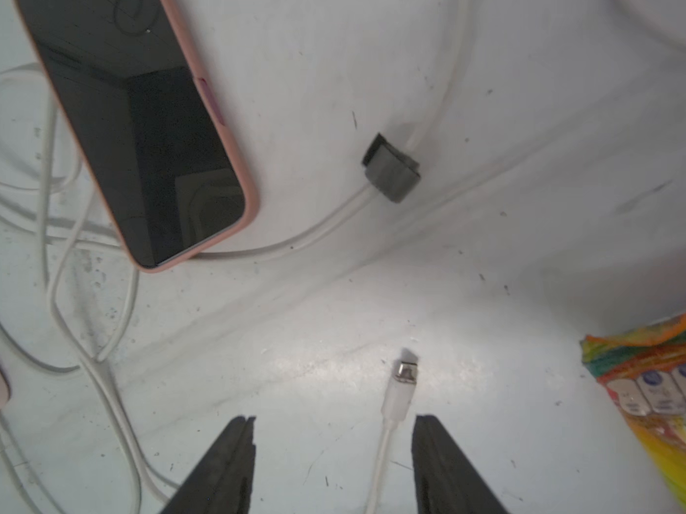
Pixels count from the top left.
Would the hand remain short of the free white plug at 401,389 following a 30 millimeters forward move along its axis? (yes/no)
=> Yes
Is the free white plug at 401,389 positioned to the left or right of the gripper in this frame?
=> right
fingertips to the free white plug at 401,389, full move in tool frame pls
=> Right: 29 millimeters; down: 30 millimeters; forward: 41 millimeters
